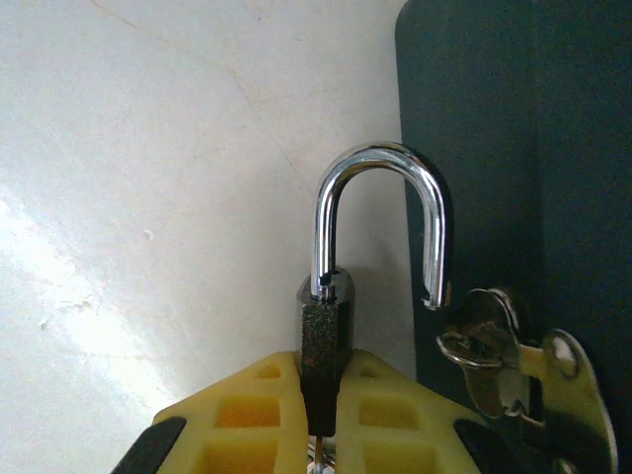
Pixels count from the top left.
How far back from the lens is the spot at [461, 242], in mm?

85 mm

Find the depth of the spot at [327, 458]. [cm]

8.5 cm

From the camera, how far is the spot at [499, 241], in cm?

7.3 cm

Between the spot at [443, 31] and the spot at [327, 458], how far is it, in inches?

3.8 in

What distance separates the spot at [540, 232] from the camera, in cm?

6.3 cm

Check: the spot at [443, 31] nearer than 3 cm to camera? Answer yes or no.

no

